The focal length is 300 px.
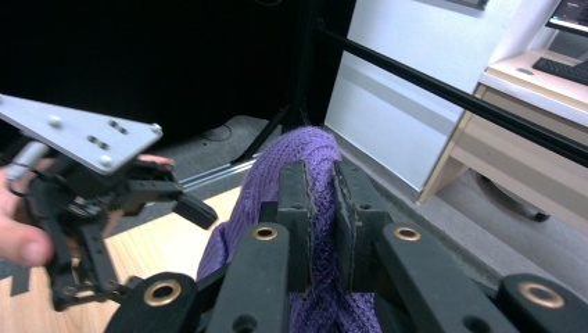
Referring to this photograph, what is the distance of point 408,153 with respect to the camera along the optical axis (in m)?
1.518

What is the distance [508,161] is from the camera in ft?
3.919

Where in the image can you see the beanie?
(298, 157)

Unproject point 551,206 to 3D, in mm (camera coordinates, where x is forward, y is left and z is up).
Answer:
(1128, -972, -150)

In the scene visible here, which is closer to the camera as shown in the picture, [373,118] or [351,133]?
[373,118]

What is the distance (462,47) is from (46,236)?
1362 mm

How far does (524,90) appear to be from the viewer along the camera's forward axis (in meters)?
1.055

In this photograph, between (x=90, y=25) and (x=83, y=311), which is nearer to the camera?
(x=83, y=311)

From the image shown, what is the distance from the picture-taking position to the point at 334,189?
3.84 inches

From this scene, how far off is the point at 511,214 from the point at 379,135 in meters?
0.799

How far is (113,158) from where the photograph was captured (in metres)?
0.195

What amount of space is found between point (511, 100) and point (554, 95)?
12.1 cm

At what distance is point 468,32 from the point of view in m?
1.130

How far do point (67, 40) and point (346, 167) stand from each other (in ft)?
4.370

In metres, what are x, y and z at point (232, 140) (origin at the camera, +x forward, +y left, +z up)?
(1.839, 0.373, 0.155)

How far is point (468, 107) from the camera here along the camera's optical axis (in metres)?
0.941

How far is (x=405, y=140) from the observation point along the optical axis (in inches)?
59.43

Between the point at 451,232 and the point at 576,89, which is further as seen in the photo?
the point at 451,232
